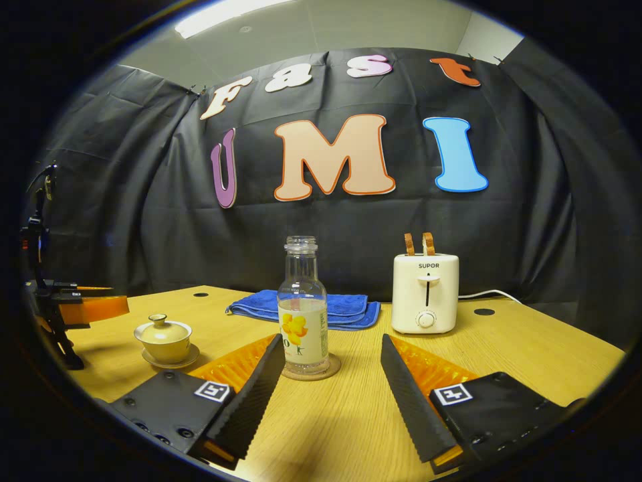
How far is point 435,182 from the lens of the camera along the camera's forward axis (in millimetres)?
490

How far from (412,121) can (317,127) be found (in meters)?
0.300

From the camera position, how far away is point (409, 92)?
510 millimetres

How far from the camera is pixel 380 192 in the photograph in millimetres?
541

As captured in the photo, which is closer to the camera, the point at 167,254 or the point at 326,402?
the point at 326,402

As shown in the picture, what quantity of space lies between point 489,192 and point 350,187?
0.399m

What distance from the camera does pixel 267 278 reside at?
672 mm

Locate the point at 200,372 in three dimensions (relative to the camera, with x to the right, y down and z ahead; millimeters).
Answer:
(-68, 78, 79)

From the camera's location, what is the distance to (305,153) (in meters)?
0.611

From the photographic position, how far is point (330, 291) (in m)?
0.595

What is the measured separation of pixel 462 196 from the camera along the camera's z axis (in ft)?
1.519

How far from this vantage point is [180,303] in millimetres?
507

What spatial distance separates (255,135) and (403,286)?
76.1 cm

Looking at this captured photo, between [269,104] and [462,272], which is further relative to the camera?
[269,104]

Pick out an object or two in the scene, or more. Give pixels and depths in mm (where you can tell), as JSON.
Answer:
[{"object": "bright strip light", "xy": [227, 15]}, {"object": "toaster", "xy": [425, 293], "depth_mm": 303}, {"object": "light wood-grain worktop", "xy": [514, 348]}, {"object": "pale ceiling", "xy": [327, 30]}]

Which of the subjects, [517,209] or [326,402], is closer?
[326,402]

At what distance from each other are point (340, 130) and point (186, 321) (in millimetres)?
722

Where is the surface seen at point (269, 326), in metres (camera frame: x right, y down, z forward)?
(-0.112, 0.199, 0.402)
